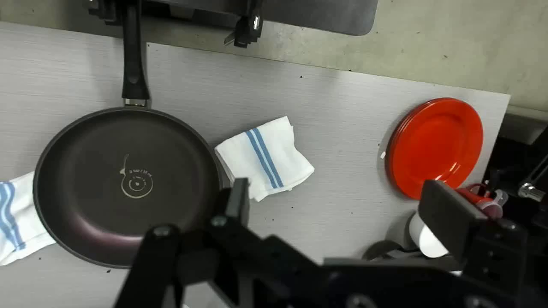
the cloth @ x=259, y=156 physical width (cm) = 15.4
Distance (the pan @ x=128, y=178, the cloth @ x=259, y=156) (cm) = 25.8
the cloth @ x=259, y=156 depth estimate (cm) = 65.4
